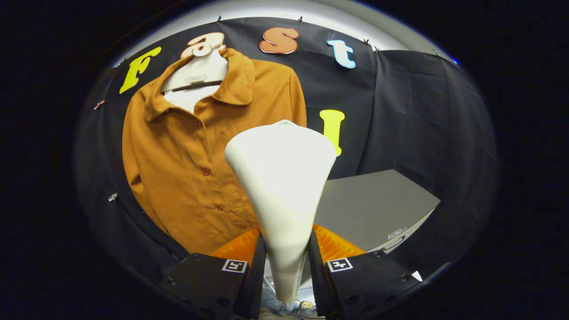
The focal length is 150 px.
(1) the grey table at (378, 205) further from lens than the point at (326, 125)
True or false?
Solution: false
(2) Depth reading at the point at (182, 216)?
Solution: Looks like 0.229 m.
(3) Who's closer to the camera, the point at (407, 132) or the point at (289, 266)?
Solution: The closer one is the point at (289, 266).
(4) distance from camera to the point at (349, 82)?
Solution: 0.680 m, roughly.
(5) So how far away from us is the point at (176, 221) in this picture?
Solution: About 0.221 m.
